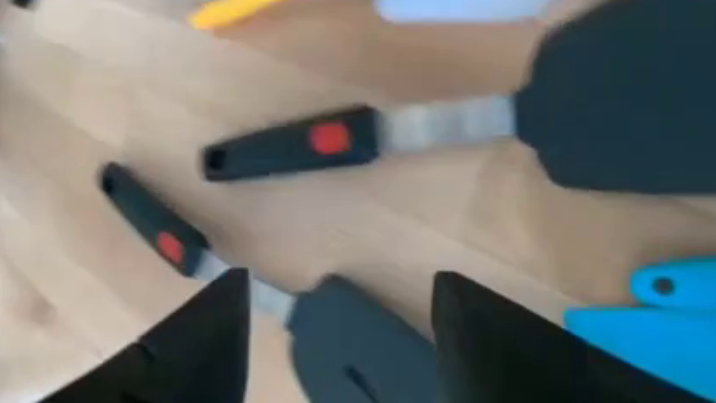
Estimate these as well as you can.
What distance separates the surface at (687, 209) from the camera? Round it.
Looks like 21 centimetres.

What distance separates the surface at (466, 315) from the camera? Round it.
Looks like 9 centimetres.

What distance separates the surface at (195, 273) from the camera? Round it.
Looks like 30 centimetres.

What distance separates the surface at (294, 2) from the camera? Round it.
Looks like 29 centimetres.

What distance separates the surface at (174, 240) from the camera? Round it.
Looks like 30 centimetres.

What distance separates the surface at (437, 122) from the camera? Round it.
Looks like 25 centimetres.

